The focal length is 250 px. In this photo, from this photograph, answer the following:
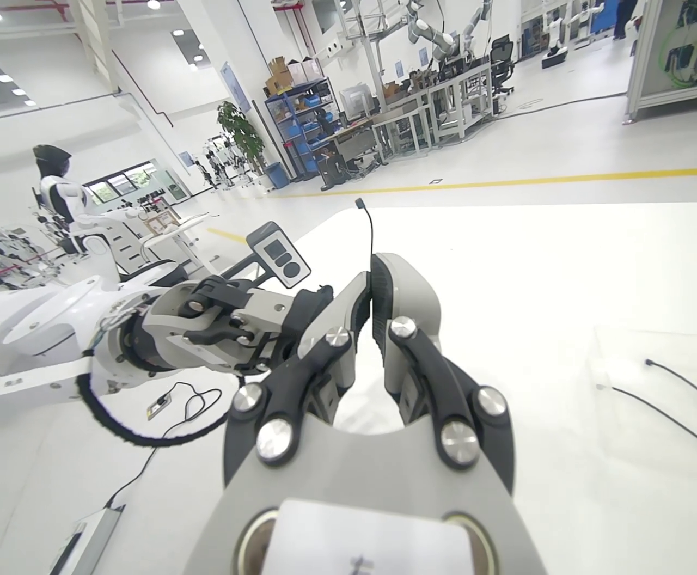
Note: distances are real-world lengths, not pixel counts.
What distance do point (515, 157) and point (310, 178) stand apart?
3626 millimetres

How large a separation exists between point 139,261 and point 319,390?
3608 mm

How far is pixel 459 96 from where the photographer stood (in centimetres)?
333.8

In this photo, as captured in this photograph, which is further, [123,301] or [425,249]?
[425,249]

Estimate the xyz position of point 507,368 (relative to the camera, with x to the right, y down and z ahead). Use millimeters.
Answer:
(150, 108, 263)

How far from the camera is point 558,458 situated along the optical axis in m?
0.195

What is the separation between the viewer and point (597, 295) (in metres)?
0.296

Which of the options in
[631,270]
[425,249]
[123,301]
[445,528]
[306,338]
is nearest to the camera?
[445,528]

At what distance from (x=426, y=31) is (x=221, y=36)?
126.32 inches

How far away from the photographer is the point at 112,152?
16.007 feet

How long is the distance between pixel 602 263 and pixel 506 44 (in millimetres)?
5221

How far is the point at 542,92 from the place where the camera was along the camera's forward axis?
12.578 feet

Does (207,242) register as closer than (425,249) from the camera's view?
No

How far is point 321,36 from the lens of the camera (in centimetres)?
547.3

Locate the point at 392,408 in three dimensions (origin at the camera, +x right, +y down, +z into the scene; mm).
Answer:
(26, 156, 269)

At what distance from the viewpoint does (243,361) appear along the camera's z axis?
156mm

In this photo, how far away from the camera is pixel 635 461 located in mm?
179

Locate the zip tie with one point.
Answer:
(370, 231)
